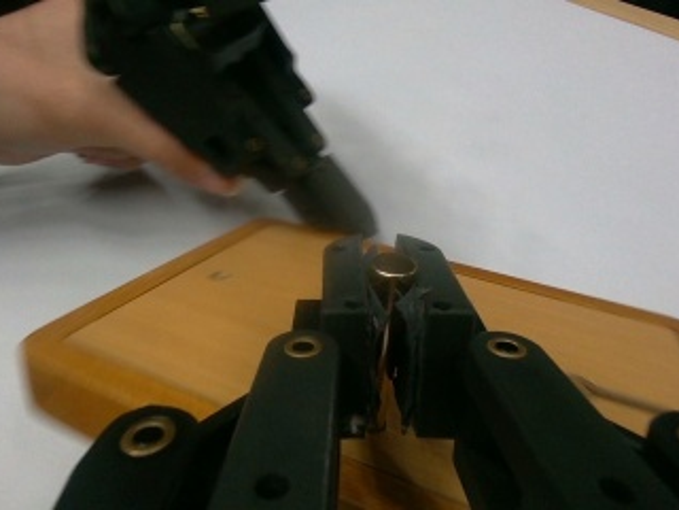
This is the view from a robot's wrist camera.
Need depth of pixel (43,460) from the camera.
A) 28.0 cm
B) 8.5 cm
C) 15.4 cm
C
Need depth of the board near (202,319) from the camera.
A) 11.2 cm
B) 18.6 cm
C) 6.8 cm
A
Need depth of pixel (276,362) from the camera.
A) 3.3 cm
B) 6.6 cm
B
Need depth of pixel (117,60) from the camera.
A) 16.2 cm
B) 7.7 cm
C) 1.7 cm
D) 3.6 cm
A
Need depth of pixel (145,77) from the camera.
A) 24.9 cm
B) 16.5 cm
B
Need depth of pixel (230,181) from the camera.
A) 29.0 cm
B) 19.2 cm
B
